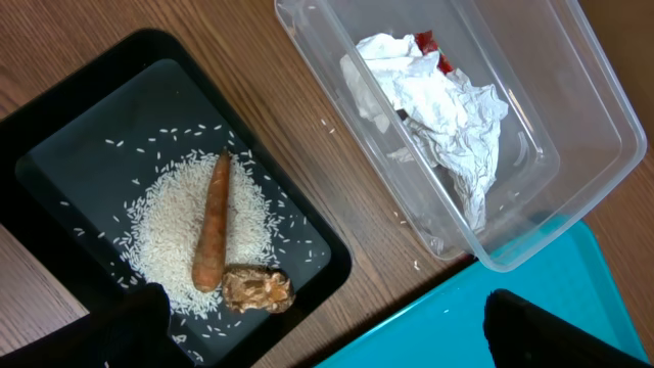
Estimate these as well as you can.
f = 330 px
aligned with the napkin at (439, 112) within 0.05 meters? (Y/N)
N
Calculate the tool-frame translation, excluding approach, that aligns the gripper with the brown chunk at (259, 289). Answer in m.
0.062 meters to the left, 0.143 meters down
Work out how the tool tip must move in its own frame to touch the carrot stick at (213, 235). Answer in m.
0.098 meters to the left, 0.092 meters down, 0.165 meters forward
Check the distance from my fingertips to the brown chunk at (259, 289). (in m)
0.220 meters
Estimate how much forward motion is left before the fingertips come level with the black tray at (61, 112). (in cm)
20.0 centimeters
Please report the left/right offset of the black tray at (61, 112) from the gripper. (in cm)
22.1 centimeters to the left
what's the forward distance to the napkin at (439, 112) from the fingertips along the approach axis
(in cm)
22.8 centimeters
